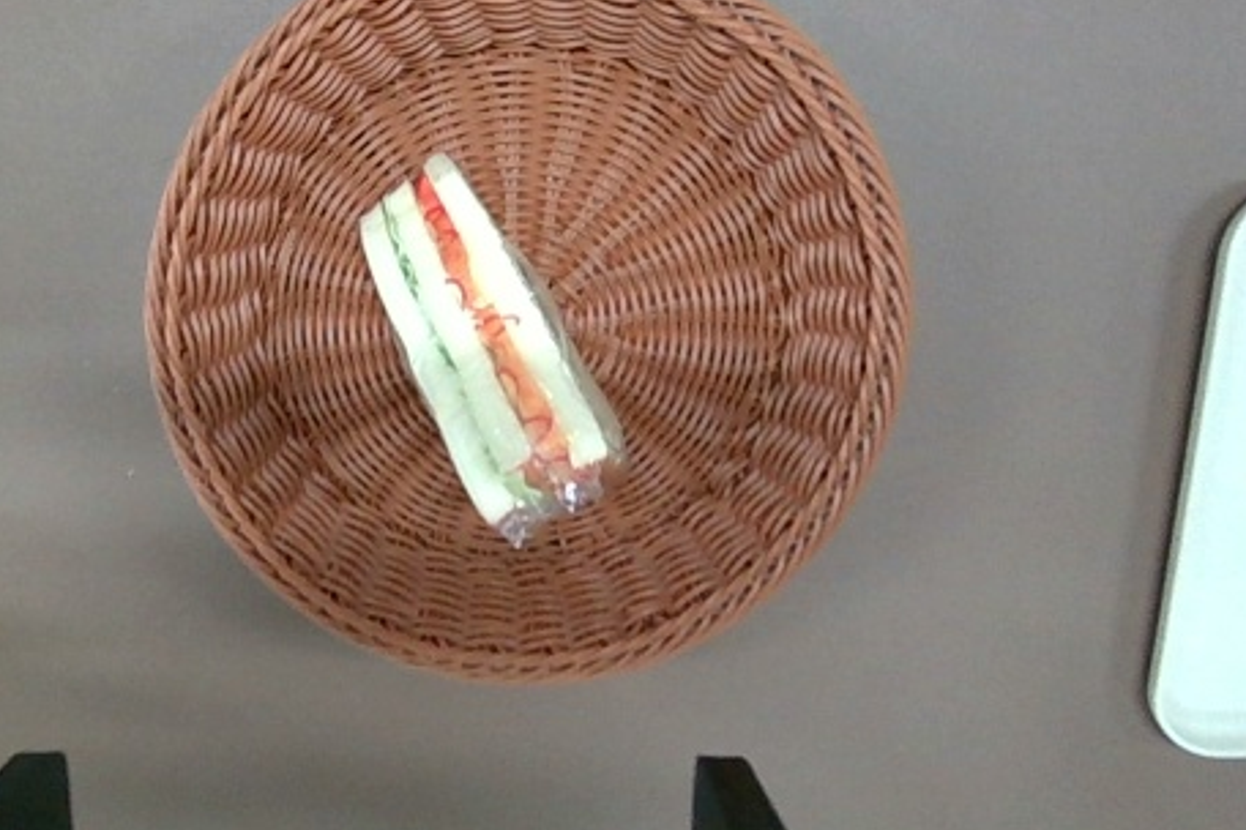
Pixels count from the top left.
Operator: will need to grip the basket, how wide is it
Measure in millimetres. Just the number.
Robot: 292
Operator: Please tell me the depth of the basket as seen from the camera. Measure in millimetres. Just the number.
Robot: 444
